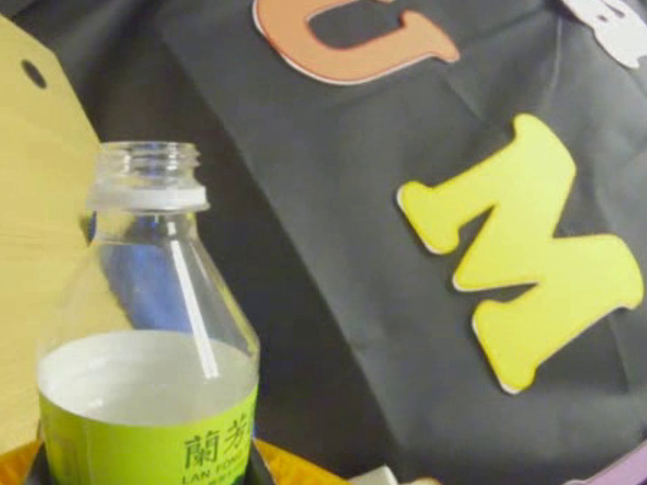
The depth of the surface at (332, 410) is 58 centimeters.
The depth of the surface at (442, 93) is 72 centimeters.
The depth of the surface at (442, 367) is 60 centimeters.
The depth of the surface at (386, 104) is 70 centimeters.
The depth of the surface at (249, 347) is 11 centimeters.
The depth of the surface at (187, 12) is 73 centimeters.
